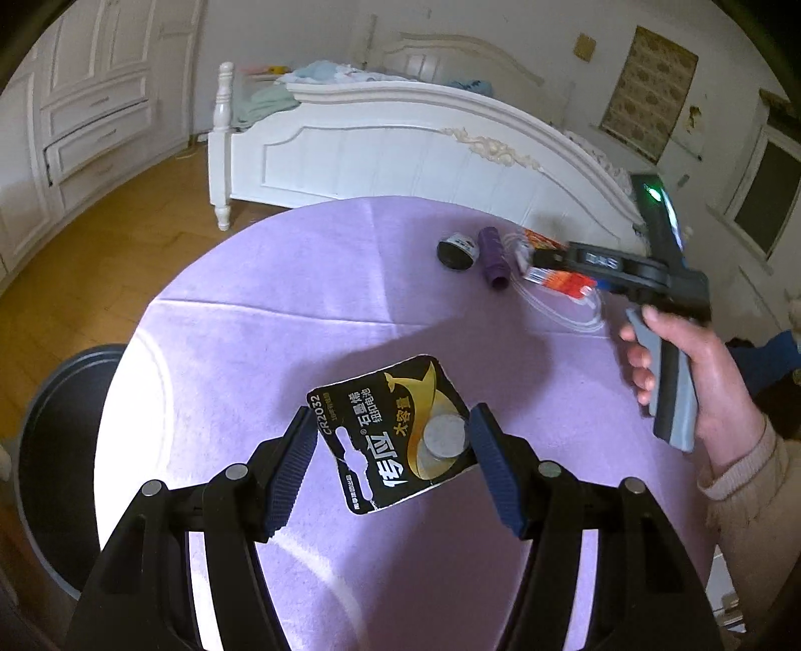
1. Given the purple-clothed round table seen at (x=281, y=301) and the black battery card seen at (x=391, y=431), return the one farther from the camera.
Seen from the camera, of the purple-clothed round table seen at (x=281, y=301) and the black battery card seen at (x=391, y=431) the further one is the purple-clothed round table.
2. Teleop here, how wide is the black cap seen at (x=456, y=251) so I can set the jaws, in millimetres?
The true width of the black cap seen at (x=456, y=251) is 39 mm.
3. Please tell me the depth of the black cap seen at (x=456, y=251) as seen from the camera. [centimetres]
The camera is separated from the black cap seen at (x=456, y=251) by 27.9 cm.
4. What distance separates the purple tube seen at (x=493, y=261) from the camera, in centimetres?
The camera is separated from the purple tube seen at (x=493, y=261) by 27.6 cm.
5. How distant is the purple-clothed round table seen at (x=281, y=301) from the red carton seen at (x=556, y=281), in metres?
The purple-clothed round table seen at (x=281, y=301) lies at a distance from the red carton seen at (x=556, y=281) of about 0.271 m.
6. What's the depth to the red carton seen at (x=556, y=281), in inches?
The red carton seen at (x=556, y=281) appears at a camera distance of 11.6 in.
